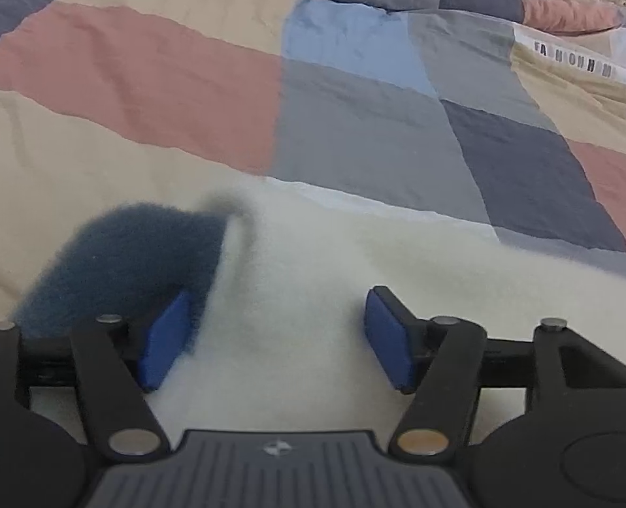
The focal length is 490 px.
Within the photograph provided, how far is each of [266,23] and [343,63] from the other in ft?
0.339

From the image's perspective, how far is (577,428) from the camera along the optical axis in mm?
61

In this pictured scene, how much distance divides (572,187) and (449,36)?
29.1 centimetres

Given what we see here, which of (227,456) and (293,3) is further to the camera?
(293,3)

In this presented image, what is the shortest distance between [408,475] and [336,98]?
0.397 meters

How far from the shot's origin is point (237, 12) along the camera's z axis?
1.588 feet

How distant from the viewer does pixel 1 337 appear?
82mm

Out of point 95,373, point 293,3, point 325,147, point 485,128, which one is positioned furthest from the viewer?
point 293,3

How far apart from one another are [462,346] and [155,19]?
435mm

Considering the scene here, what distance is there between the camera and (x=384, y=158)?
37.3 centimetres

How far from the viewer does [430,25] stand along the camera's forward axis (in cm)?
60.2

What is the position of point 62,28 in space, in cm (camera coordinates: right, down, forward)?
(-22.1, -19.3, 35.6)

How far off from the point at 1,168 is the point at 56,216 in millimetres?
52

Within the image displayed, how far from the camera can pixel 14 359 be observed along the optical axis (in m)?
0.075

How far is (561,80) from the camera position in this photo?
24.13 inches

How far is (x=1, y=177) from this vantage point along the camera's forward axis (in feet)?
0.763

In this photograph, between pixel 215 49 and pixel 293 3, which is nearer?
pixel 215 49

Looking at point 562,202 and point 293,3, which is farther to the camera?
point 293,3

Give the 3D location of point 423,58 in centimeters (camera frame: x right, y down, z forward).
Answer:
(13.2, -22.6, 53.3)

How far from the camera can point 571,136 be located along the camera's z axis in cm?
51.2

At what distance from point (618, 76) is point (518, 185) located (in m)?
0.430

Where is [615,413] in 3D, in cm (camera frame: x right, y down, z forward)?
(4.6, 2.6, 6.2)

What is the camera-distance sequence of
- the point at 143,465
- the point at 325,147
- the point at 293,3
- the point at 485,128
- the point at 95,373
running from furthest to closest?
the point at 293,3
the point at 485,128
the point at 325,147
the point at 95,373
the point at 143,465
